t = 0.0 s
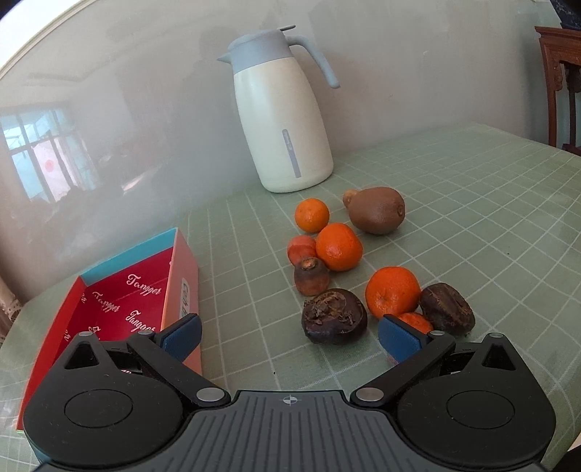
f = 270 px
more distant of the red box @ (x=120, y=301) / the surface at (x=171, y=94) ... the surface at (x=171, y=94)
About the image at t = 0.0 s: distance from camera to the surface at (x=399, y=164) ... 396 mm
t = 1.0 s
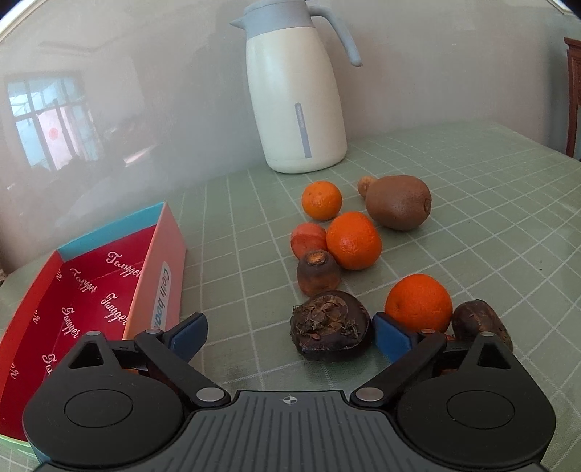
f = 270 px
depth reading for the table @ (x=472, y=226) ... 205 mm
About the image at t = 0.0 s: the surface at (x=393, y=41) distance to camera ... 425 mm
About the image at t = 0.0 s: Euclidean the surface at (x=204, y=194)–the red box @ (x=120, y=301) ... 268 mm
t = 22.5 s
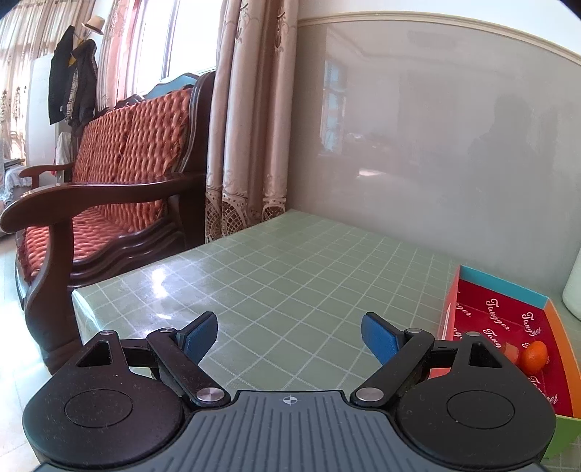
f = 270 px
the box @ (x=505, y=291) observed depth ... 286 mm
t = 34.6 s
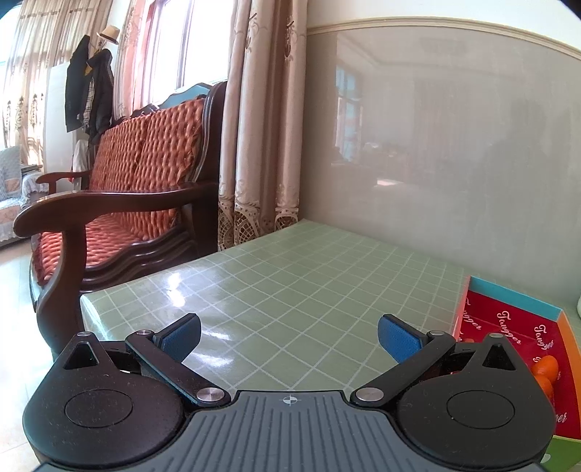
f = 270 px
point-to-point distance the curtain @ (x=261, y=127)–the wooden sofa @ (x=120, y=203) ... 369 mm
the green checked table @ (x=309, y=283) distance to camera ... 376 mm
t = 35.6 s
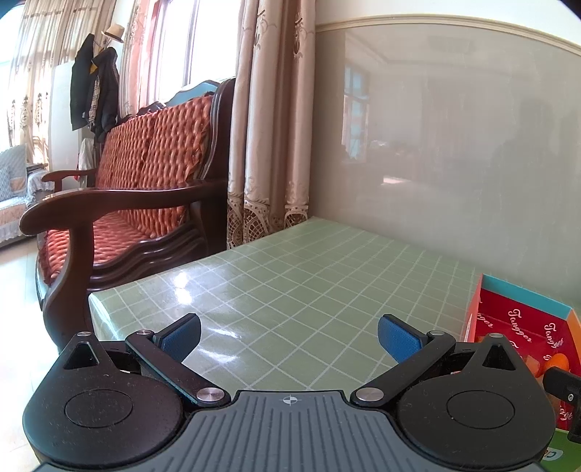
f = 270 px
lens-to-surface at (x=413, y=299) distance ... 336 mm
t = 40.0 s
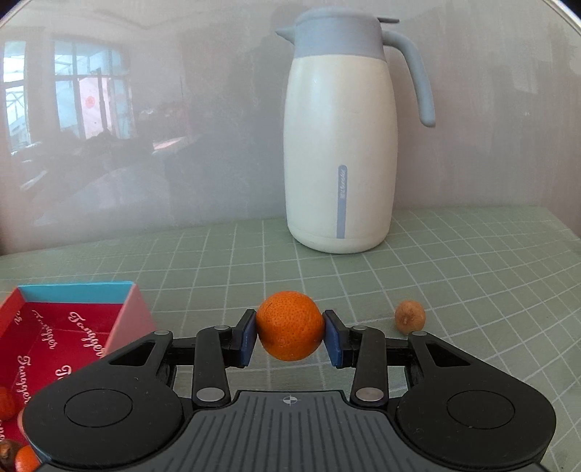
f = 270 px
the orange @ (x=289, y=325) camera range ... 120 mm
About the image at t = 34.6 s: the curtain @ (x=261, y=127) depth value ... 590 mm
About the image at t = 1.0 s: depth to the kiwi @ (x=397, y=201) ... 200 mm
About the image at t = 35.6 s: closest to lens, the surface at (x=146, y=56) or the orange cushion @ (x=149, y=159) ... the orange cushion @ (x=149, y=159)
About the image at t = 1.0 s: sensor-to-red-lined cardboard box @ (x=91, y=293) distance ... 241 mm
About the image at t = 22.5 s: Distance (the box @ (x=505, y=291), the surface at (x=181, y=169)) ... 778 mm
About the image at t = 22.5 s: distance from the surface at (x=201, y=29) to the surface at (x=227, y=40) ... 626 mm
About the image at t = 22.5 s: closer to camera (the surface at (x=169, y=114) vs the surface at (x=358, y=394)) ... the surface at (x=358, y=394)
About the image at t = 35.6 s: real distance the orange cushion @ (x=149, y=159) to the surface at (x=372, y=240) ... 905 mm
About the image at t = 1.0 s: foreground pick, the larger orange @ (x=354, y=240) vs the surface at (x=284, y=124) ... the larger orange @ (x=354, y=240)
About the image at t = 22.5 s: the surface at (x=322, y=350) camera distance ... 245 mm
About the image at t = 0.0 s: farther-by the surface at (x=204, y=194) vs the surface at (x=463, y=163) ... 147 mm
